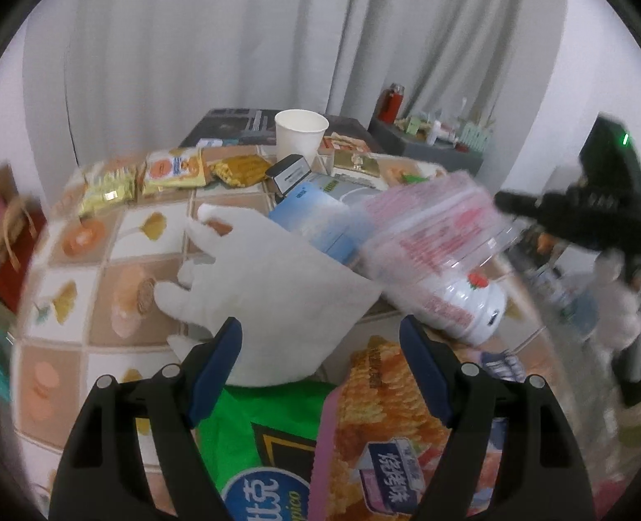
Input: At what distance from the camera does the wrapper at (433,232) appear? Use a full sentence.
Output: The distance between the camera and the wrapper at (433,232) comes out to 0.159 m.
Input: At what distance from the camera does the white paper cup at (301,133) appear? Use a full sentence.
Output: The distance between the camera and the white paper cup at (301,133) comes out to 0.294 m.
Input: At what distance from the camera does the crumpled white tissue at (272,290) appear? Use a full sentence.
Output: The distance between the camera and the crumpled white tissue at (272,290) comes out to 0.158 m.
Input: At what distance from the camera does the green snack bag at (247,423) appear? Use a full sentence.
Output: The distance between the camera and the green snack bag at (247,423) comes out to 0.125 m.
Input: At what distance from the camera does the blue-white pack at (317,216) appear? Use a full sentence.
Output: The distance between the camera and the blue-white pack at (317,216) comes out to 0.181 m.
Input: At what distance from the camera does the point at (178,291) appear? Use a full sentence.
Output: The distance between the camera and the point at (178,291) comes out to 0.174 m.
